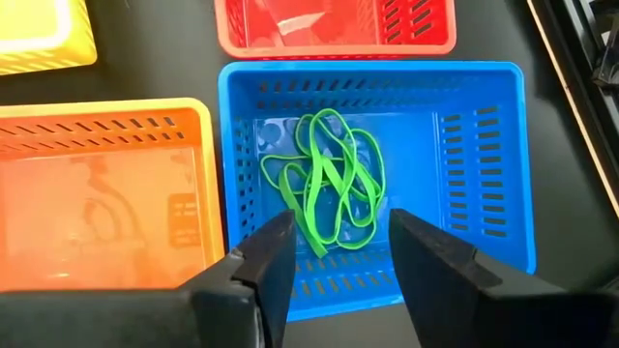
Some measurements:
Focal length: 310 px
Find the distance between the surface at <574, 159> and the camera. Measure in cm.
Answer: roughly 23.9 cm
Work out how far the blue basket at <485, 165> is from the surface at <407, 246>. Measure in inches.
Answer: roughly 4.9 in
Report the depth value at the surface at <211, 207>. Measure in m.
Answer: roughly 0.130 m
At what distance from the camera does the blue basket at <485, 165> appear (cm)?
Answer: roughly 18.4 cm
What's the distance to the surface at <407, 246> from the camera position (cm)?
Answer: roughly 8.9 cm
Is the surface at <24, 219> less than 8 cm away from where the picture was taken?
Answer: no
